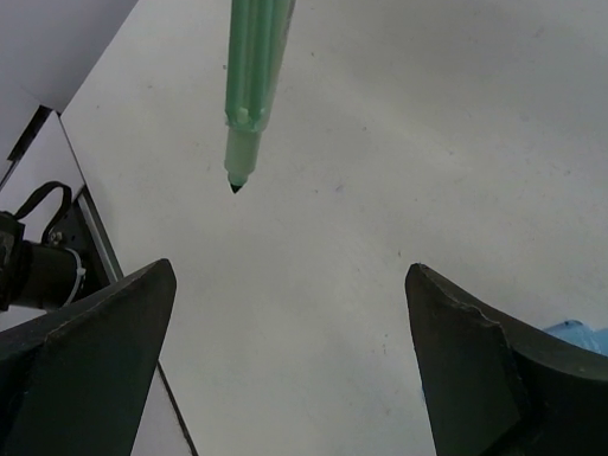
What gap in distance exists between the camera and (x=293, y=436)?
0.939 feet

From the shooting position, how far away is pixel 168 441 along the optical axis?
1.134ft

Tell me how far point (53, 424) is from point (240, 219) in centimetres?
28.8

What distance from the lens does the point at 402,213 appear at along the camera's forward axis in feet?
0.932

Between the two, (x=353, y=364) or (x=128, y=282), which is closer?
(x=128, y=282)

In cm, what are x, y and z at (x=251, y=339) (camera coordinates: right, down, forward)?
(-3.7, 7.8, 32.7)

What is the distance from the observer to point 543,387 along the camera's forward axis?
2.57 inches

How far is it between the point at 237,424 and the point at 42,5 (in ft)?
1.877

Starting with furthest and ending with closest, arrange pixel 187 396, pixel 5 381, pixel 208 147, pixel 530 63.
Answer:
pixel 208 147, pixel 187 396, pixel 530 63, pixel 5 381

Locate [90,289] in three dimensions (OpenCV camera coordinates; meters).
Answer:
(-0.208, 0.060, 0.454)

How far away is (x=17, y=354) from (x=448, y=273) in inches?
8.71

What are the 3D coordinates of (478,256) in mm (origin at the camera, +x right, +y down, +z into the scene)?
(94, 15, 250)

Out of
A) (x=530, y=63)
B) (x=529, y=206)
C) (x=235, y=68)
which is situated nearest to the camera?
(x=235, y=68)

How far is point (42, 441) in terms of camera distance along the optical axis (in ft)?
0.256

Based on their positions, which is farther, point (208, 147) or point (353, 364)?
point (208, 147)

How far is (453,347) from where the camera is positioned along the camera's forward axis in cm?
10.5

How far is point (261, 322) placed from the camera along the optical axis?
0.326 meters

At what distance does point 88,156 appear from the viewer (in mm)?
554

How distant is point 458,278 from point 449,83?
0.124 metres

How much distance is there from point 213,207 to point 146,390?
0.272 m

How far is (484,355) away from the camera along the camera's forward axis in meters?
0.087

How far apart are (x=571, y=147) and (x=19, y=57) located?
0.658 metres
